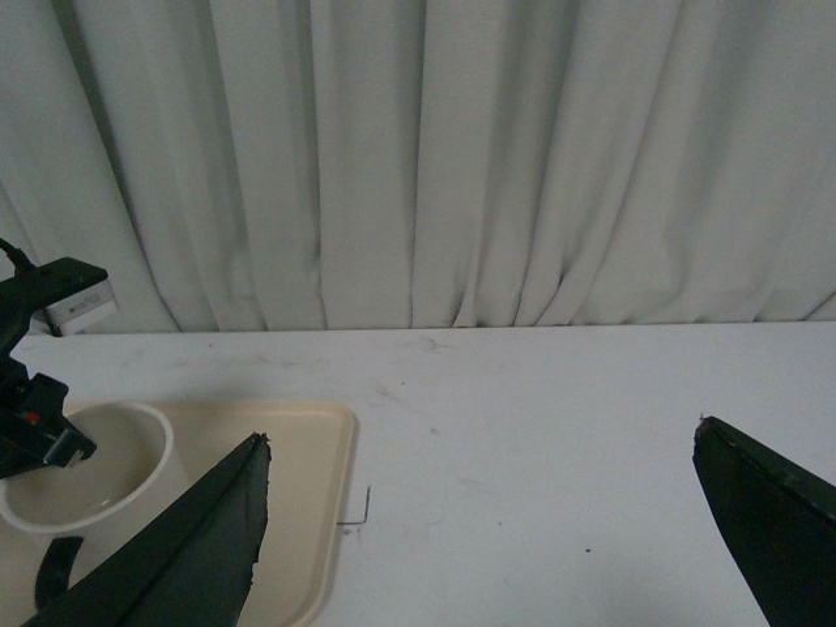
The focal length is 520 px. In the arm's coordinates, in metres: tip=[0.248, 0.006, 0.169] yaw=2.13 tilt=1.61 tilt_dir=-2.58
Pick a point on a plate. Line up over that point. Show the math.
Plate: pixel (307, 524)
Spot straight below the gripper: below the image
Error right in the image ≈ -0.098 m
Error up in the image ≈ 0.199 m
Image right, in the arm's axes = (cos(yaw), sin(yaw)) = (cos(2.13), sin(2.13)) = (-0.531, 0.848)
Image up, in the arm's axes = (-sin(yaw), cos(yaw)) = (-0.848, -0.531)
Move = error right * image right + error up * image up = -0.098 * (-0.531, 0.848) + 0.199 * (-0.848, -0.531) = (-0.117, -0.189) m
Target = tip + move = (0.248, 0.006) + (-0.117, -0.189) = (0.131, -0.183) m
Length of the move = sqrt((-0.117)^2 + (-0.189)^2) = 0.222 m
Already lined up (within 0.02 m)? 0.222 >= 0.02, so no
